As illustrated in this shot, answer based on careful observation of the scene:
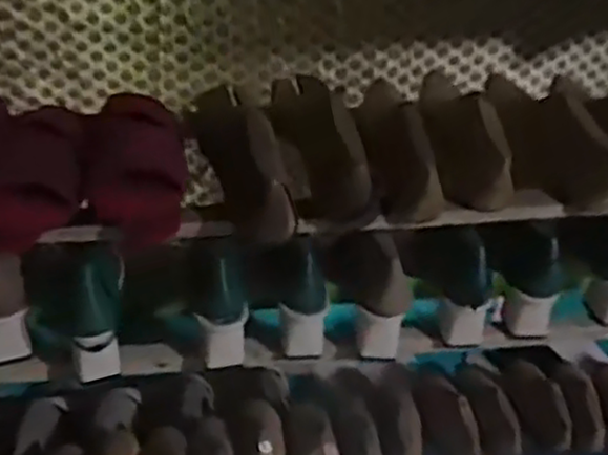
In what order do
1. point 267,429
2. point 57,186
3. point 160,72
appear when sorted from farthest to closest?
point 160,72
point 267,429
point 57,186

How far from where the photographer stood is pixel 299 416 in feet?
3.03

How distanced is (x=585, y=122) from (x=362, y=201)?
0.25 meters

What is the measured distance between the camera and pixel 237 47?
101.1 cm

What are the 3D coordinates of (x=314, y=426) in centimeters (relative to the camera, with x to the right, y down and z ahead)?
(1.2, 23.1, 90.0)

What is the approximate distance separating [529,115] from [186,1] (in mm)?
441

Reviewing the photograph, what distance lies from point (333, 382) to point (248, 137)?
0.54 m

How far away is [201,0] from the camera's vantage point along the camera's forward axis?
96.9cm

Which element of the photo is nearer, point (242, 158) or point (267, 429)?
point (242, 158)

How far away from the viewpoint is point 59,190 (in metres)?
0.68

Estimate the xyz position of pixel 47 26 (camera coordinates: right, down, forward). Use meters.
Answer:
(-0.319, -0.251, 0.962)

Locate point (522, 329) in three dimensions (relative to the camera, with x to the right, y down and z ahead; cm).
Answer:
(25.6, 12.0, 91.4)

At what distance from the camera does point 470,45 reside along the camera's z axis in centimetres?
107.6

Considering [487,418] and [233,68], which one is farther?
[233,68]

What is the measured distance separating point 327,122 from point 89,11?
38.8 centimetres

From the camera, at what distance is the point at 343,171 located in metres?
0.74

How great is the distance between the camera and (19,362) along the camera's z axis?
2.759ft

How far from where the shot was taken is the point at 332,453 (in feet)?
2.74

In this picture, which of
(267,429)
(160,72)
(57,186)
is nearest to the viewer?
(57,186)

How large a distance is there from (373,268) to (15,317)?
387 mm

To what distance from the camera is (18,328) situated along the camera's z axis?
0.83 meters

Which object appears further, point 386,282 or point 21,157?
point 386,282

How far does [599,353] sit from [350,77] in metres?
0.59
